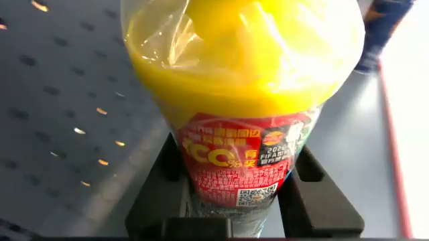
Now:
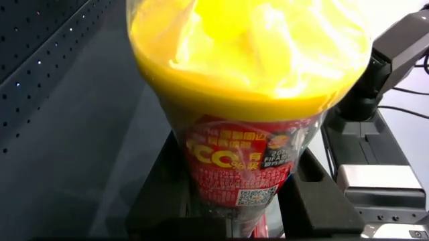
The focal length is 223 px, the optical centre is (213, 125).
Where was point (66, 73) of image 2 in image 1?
hidden
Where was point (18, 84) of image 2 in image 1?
hidden
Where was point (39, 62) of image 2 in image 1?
hidden
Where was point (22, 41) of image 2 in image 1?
hidden
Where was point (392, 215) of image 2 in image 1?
out of view
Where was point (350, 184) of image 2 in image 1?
out of view
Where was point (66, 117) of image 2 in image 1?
hidden
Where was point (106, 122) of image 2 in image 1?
hidden
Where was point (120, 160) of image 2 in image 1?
hidden
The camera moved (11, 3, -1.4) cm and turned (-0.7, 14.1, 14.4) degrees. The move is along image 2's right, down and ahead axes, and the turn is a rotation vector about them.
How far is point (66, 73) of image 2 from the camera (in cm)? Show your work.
Match in image 1: hidden, so can't triangulate
Depth by eye ≈ 38.8 cm
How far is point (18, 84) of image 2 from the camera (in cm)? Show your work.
Match in image 1: hidden, so can't triangulate
Depth by eye ≈ 31.1 cm
